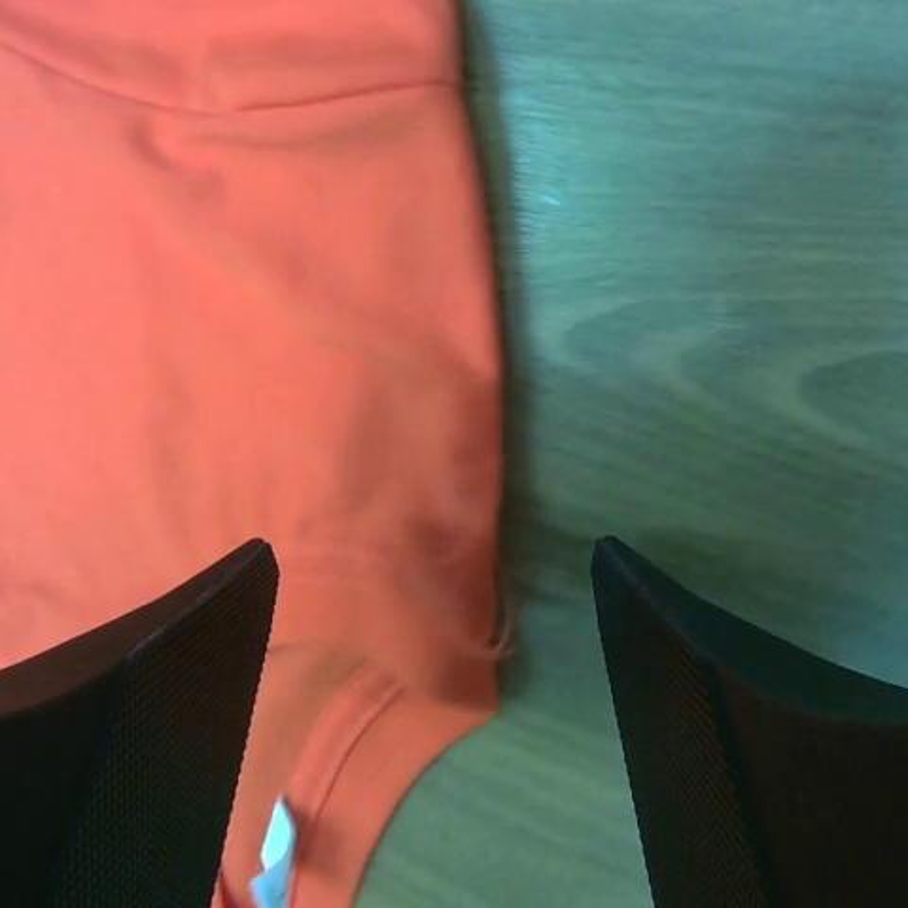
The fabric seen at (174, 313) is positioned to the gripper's left.
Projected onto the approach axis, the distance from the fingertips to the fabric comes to 7 centimetres.
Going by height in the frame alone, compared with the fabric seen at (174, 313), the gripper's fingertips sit lower.
